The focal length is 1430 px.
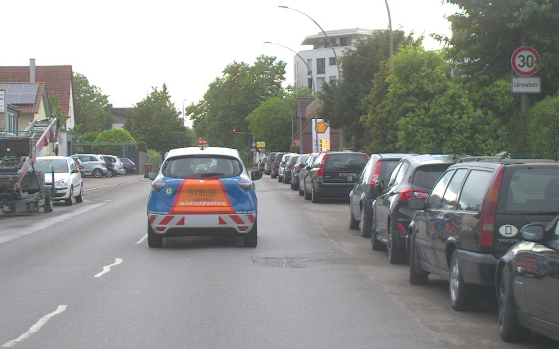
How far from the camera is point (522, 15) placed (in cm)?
2841

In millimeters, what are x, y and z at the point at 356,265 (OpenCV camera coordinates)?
(952, 1112, 17591)

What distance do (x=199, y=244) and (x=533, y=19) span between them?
9746 millimetres

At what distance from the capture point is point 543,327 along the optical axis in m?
10.9

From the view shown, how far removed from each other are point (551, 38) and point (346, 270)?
1320 centimetres

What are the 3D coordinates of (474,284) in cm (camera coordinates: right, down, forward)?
(179, 101, 1320)

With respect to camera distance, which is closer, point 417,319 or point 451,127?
point 417,319

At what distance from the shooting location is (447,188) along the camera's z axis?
1499 centimetres

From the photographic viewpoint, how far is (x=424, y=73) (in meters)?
46.0

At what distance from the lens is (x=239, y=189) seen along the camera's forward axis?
69.8 feet

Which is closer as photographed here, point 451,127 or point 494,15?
point 494,15

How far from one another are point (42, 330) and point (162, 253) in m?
8.10

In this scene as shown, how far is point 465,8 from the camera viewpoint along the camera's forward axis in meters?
30.6

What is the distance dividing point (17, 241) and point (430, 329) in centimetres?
1312

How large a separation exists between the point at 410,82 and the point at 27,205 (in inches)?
596

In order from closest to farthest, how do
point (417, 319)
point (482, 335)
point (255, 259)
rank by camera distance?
point (482, 335) < point (417, 319) < point (255, 259)

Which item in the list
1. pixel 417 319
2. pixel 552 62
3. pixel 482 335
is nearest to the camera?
pixel 482 335

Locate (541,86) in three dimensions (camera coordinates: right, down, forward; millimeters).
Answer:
(5220, -1743, 28610)

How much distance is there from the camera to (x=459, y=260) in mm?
13715

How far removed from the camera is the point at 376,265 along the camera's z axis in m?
17.7

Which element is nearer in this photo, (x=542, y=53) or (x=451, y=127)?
(x=542, y=53)

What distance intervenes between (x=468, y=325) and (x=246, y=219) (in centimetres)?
952

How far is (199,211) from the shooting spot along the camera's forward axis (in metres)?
21.1
